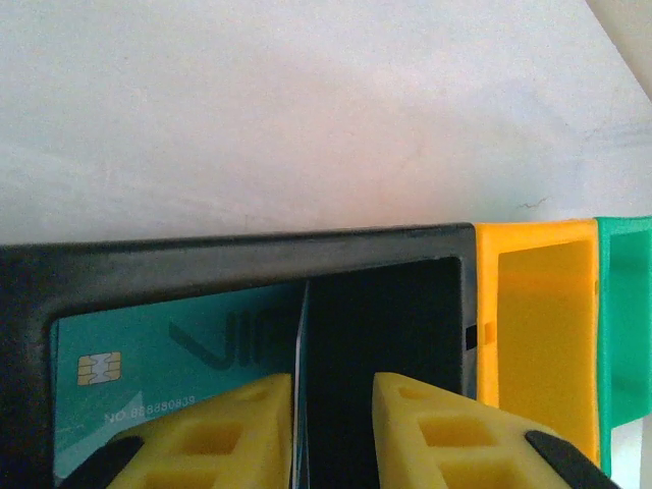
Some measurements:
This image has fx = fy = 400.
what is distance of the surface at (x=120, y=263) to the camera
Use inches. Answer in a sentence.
Its depth is about 2.3 in.
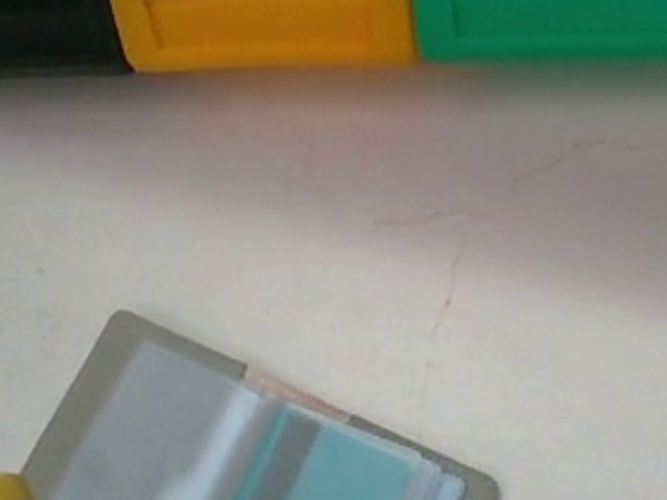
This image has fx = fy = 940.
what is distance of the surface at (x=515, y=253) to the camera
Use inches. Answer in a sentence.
Its depth is about 13.1 in.
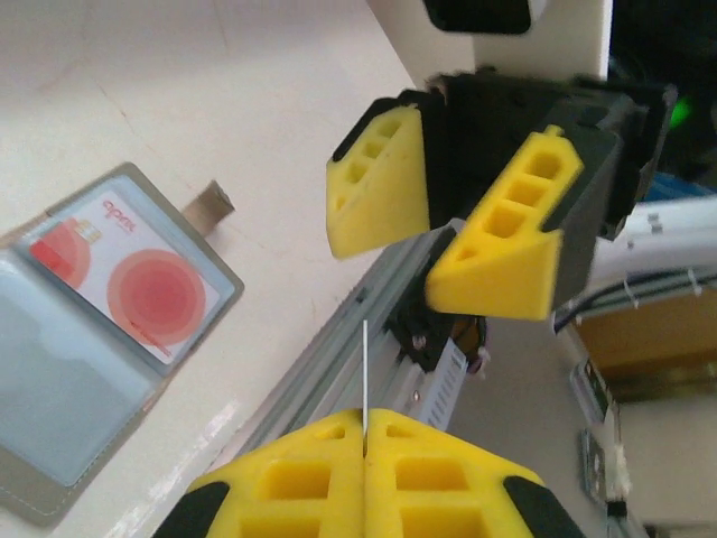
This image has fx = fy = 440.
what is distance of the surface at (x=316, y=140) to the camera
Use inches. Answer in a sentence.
Its depth is about 16.0 in.
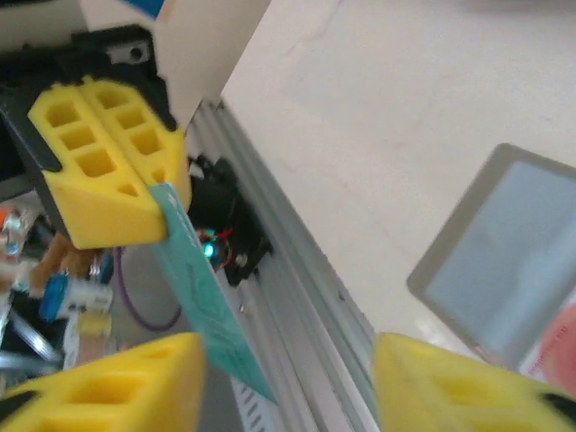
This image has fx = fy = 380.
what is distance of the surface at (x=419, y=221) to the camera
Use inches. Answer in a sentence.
Its depth is about 10.3 in.
